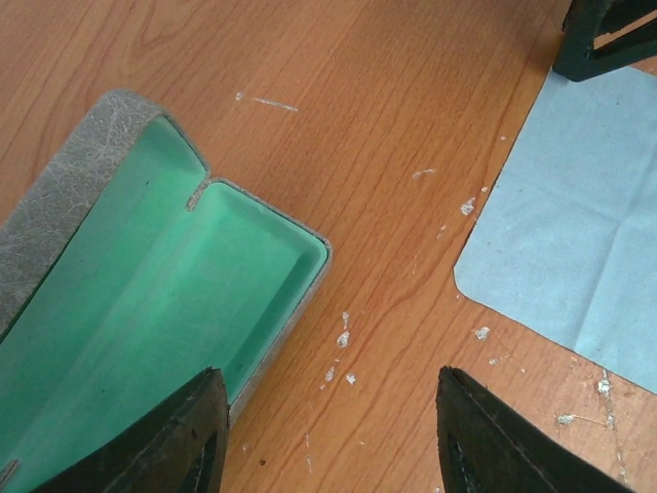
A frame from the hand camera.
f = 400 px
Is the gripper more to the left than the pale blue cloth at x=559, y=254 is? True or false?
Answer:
true
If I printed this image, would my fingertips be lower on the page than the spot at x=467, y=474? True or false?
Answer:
false
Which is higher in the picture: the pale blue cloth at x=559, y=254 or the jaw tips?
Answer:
the pale blue cloth at x=559, y=254
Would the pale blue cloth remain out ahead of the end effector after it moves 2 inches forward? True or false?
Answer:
true
